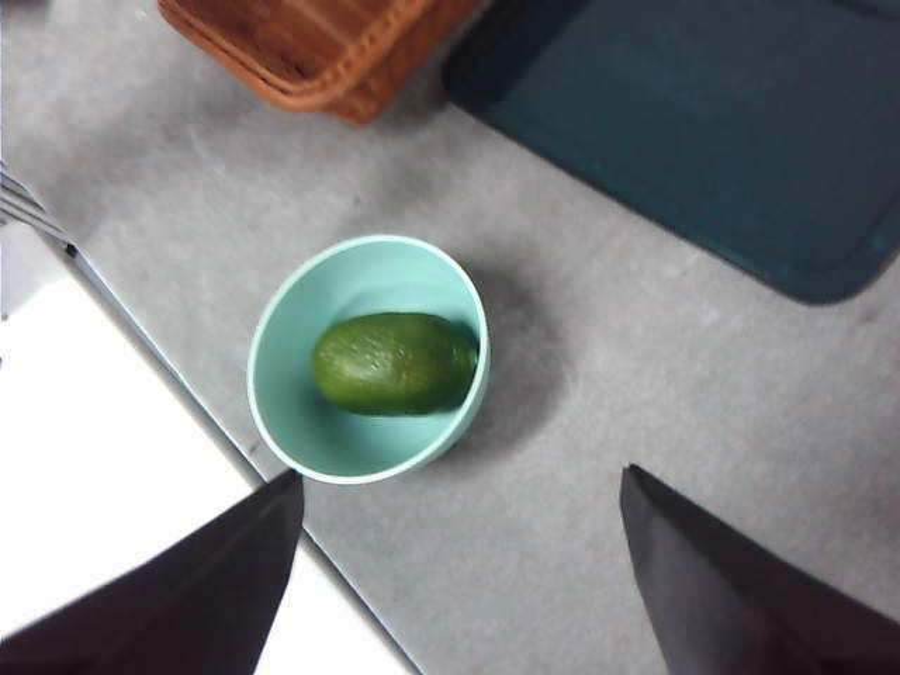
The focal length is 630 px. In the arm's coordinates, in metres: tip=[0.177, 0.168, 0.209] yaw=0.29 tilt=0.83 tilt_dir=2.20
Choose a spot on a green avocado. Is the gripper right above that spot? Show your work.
Green avocado: pixel (380, 364)
Where the gripper would land: (601, 555)
Offset right in the picture ≈ -0.086 m
Offset up in the picture ≈ 0.080 m
Picture right, in the arm's axes = (cos(yaw), sin(yaw)) = (cos(0.29), sin(0.29)) = (0.958, 0.286)
Picture up, in the arm's axes = (-sin(yaw), cos(yaw)) = (-0.286, 0.958)
Move = offset right * picture right + offset up * picture up = -0.086 * (0.958, 0.286) + 0.080 * (-0.286, 0.958) = (-0.105, 0.052) m
Target = tip + move = (0.177, 0.168) + (-0.105, 0.052) = (0.072, 0.220) m
Length of the move = sqrt((-0.105)^2 + 0.052^2) = 0.117 m
Lined up (within 0.02 m)? 0.117 >= 0.02, so no
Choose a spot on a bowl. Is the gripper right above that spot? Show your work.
Bowl: pixel (383, 273)
Where the gripper would land: (601, 555)
Offset right in the picture ≈ -0.095 m
Offset up in the picture ≈ 0.136 m
Picture right, in the arm's axes = (cos(yaw), sin(yaw)) = (cos(0.29), sin(0.29)) = (0.958, 0.286)
Picture up, in the arm's axes = (-sin(yaw), cos(yaw)) = (-0.286, 0.958)
Move = offset right * picture right + offset up * picture up = -0.095 * (0.958, 0.286) + 0.136 * (-0.286, 0.958) = (-0.130, 0.103) m
Target = tip + move = (0.177, 0.168) + (-0.130, 0.103) = (0.047, 0.271) m
Length of the move = sqrt((-0.130)^2 + 0.103^2) = 0.166 m
Lined up (within 0.02 m)? 0.166 >= 0.02, so no
